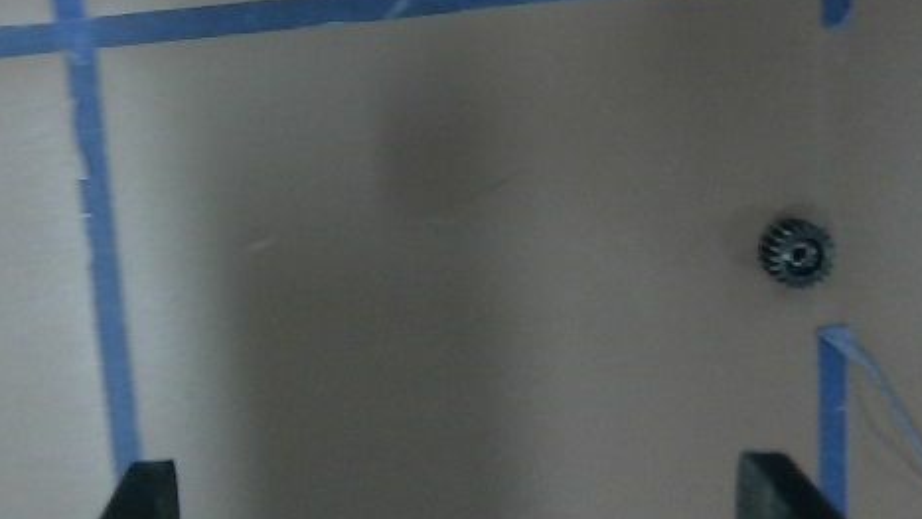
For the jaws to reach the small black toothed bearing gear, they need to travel 12 cm right, 1 cm up and 15 cm forward.
